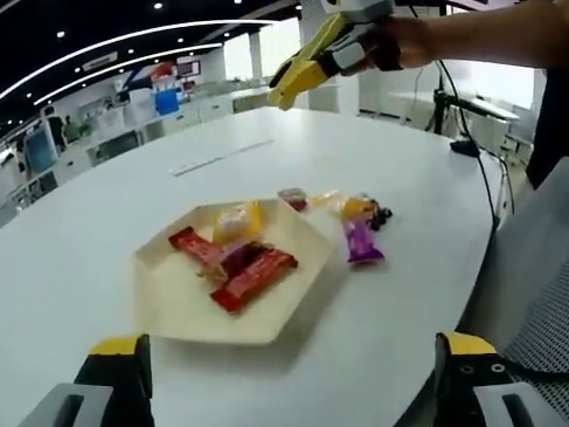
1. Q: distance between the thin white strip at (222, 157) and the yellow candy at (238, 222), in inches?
I get 14.4 inches.
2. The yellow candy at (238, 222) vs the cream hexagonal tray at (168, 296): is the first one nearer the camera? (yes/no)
No
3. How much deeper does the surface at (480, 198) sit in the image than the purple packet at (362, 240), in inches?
Around 3.4 inches, I think.
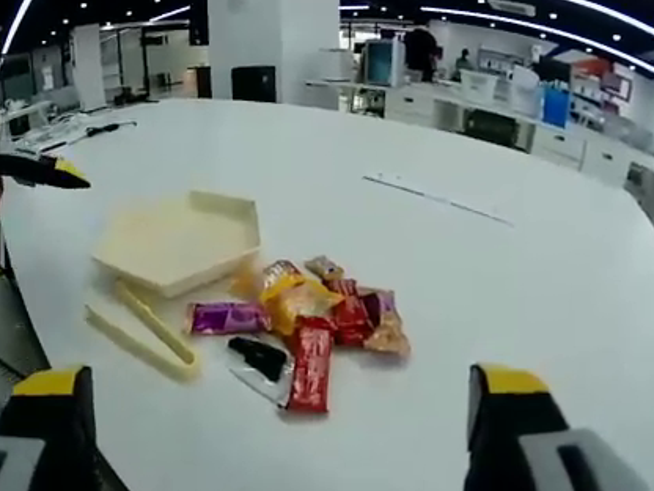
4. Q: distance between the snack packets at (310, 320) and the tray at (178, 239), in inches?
I get 8.9 inches.
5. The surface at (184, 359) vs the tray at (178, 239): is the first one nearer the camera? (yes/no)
Yes
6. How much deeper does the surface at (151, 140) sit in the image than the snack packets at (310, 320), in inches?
Around 22.5 inches, I think.
